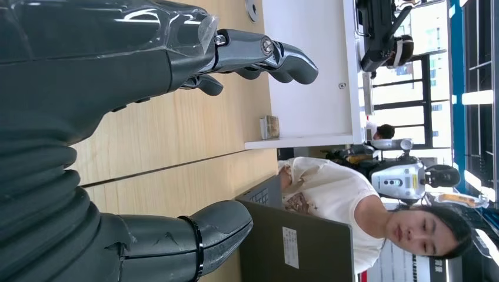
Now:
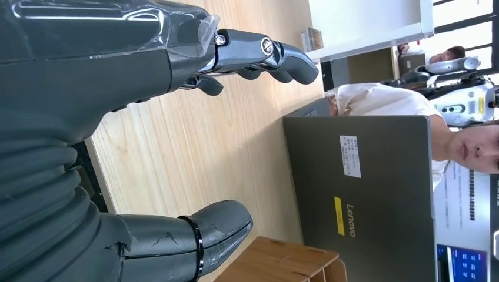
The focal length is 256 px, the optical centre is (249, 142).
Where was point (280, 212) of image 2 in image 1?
out of view
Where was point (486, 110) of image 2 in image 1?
[418, 186]
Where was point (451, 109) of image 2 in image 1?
[391, 182]
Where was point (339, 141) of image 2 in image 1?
[282, 231]
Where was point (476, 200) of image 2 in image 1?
[417, 264]
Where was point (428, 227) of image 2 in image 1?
out of view
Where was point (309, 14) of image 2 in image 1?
[269, 101]
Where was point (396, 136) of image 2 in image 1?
[327, 238]
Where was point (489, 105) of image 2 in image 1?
[421, 182]
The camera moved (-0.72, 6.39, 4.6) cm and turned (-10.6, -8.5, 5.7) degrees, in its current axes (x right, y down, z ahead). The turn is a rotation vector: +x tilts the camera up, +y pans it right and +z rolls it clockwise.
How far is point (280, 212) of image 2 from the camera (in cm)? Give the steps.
In image 1: out of view, so can't triangulate
Estimated depth ≈ 48.4 cm
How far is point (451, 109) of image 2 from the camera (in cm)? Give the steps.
In image 1: (391, 182)
Lens distortion: small
With the camera's turn undone = (391, 182) rotated by (10.6, 8.5, -5.7) degrees = (446, 118)
Disparity in y = 118 − 109 = 9 px, too small to triangulate
Estimated depth ≈ 169.0 cm
